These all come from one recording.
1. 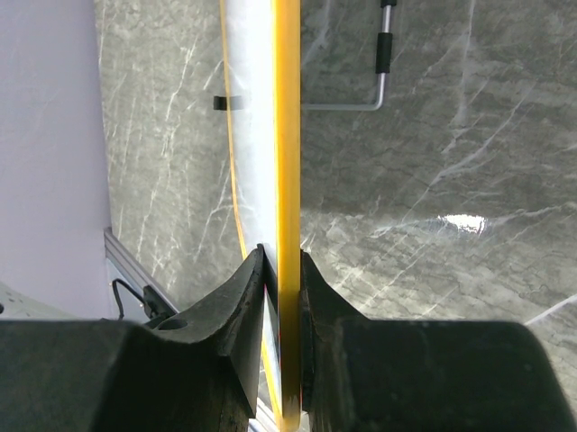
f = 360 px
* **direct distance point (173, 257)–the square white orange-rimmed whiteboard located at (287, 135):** 51.4 centimeters.
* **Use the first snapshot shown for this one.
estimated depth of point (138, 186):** 59.7 centimeters.
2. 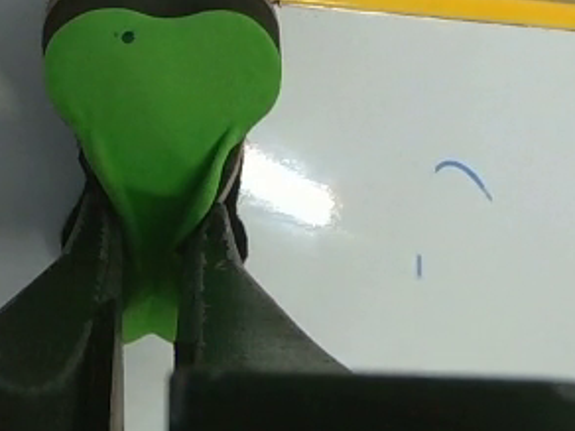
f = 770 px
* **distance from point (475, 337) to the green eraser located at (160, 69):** 11.8 centimeters.
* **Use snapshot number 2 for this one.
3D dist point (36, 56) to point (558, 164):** 11.7 centimeters.
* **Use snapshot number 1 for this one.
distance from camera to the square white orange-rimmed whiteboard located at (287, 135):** 9.9 centimeters.
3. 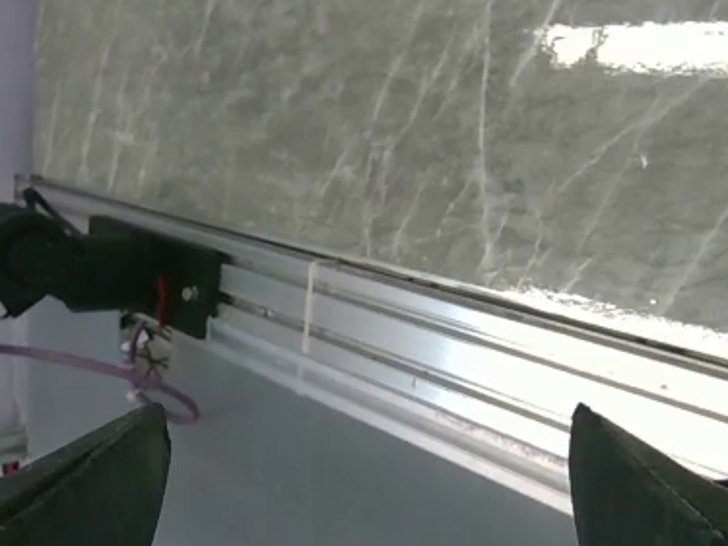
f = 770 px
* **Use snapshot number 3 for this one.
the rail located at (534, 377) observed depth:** 38.4 centimeters.
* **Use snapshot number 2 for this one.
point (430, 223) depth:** 17.8 centimeters.
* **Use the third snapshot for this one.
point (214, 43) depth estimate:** 57.7 centimeters.
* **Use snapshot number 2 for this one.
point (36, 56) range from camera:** 13.1 centimeters.
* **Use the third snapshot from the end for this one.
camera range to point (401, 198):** 26.9 centimeters.
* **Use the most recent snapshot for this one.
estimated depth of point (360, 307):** 47.4 centimeters.
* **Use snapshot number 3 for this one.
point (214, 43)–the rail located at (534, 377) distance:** 35.3 centimeters.
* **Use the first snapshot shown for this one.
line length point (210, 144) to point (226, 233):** 11.1 centimeters.
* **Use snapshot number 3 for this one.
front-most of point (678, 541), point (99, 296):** Point (678, 541).
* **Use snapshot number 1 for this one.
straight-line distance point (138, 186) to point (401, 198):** 47.8 centimeters.
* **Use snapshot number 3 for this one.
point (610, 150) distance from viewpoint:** 35.2 centimeters.
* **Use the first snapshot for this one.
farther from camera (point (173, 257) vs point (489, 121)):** Point (173, 257).
